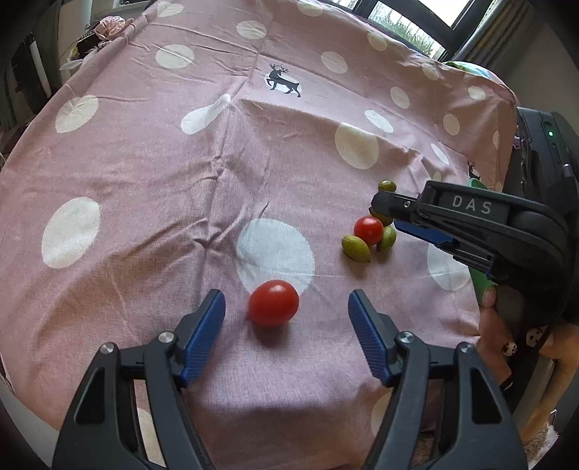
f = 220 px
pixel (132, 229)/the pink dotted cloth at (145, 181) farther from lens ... the pink dotted cloth at (145, 181)
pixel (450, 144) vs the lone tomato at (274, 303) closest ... the lone tomato at (274, 303)
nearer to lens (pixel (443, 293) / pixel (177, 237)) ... pixel (177, 237)
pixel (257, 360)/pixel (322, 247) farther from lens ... pixel (322, 247)
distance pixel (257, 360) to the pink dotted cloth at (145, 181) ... 16.9 centimetres
